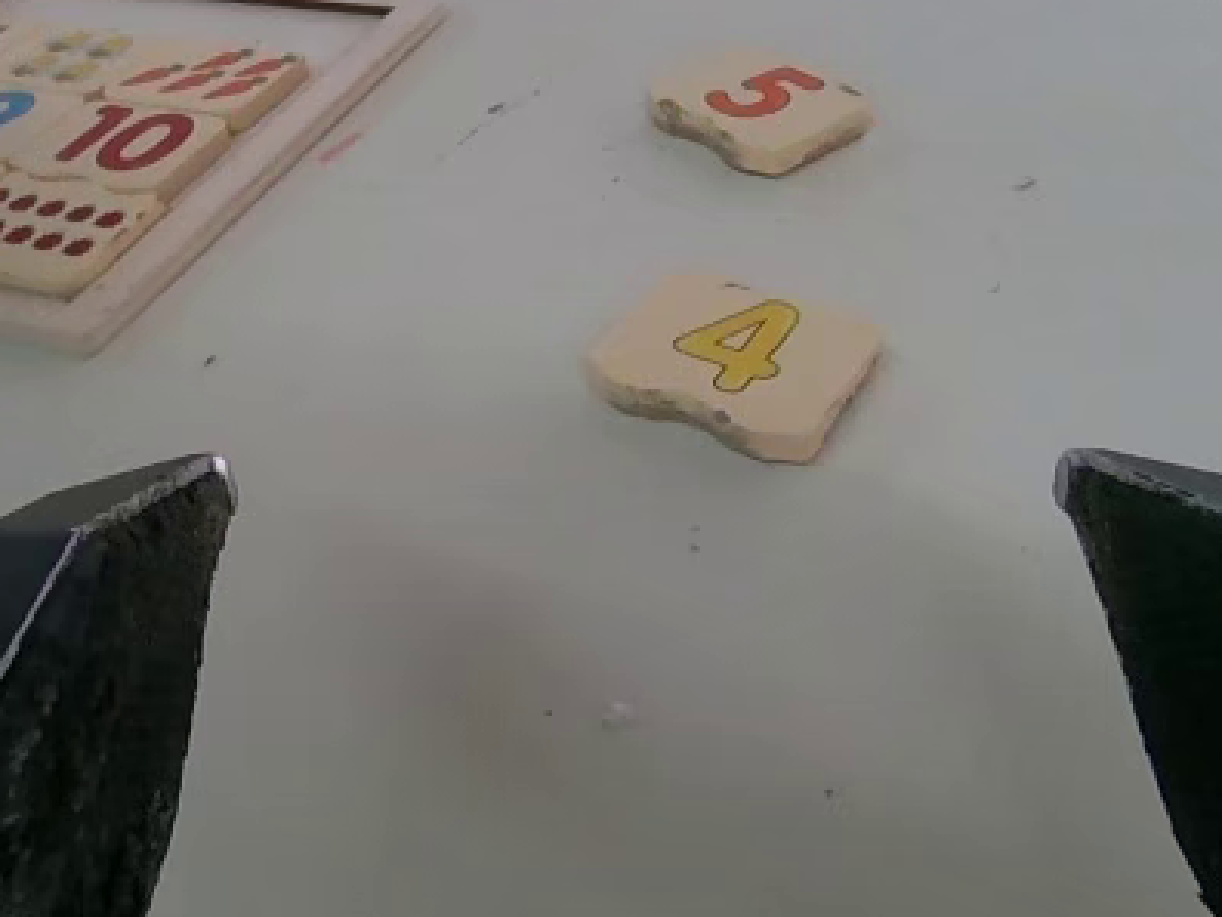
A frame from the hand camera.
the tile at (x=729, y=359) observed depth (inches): 7
